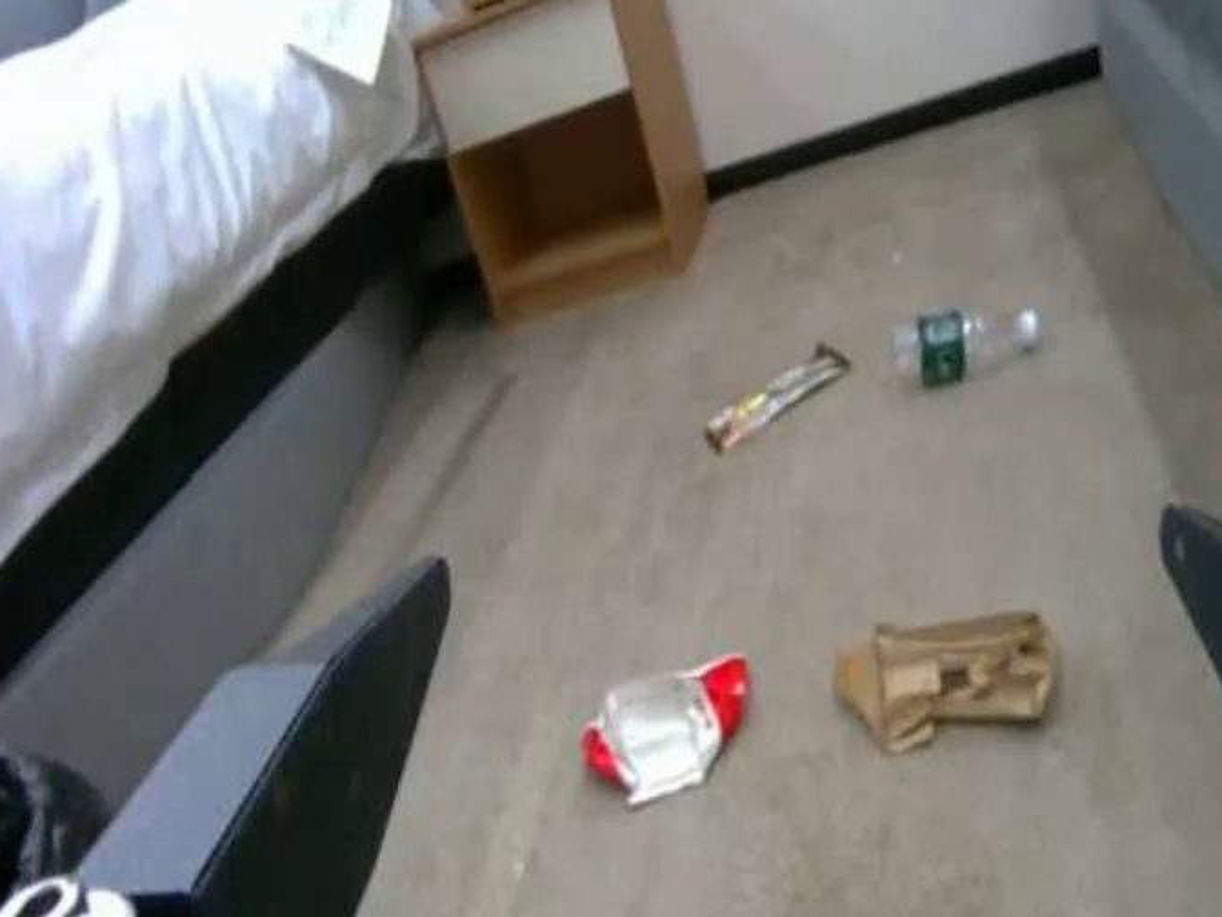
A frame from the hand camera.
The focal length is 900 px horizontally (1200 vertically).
[request] Determine whether the brown paper or the small bottle is closer to the camera.
[reply] The brown paper.
[request] In the real world, how long is the red-and-white wrapper seen at (662, 725)?
[reply] About 14.4 centimetres.
[request] Using depth, how far is the brown paper from the long wrapper seen at (777, 397)?
[reply] About 54.1 centimetres.
